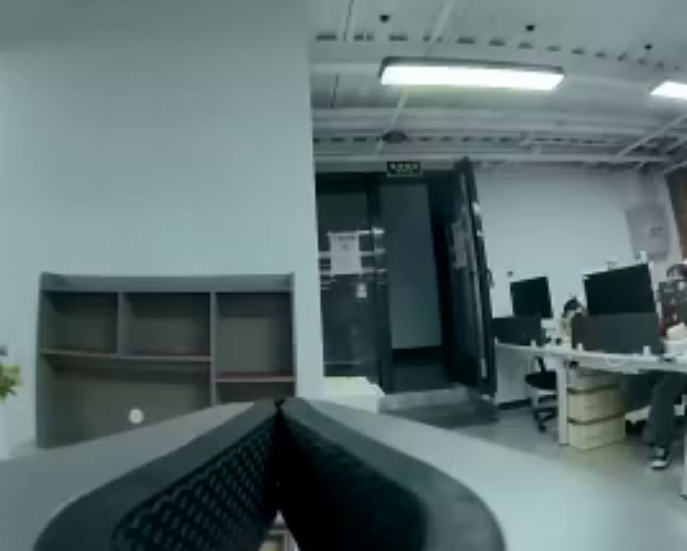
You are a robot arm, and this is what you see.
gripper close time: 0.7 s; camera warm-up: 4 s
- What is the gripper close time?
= The gripper close time is 0.7 s.
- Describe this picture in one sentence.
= An office seen from above a pair of dark gripper jaws, with a grey shelf unit by the wall on the left, an open dark-framed door in the middle, and desks with monitors on the right.
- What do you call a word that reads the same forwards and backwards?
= A palindrome
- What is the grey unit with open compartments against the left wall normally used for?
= Storing or displaying things
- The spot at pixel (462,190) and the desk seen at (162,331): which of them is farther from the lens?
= spot at pixel (462,190)
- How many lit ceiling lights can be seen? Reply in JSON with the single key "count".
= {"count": 2}
